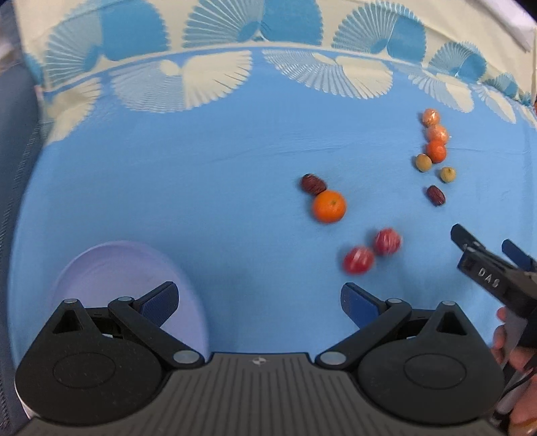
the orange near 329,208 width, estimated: 3.9 centimetres
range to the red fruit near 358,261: 24.9 centimetres
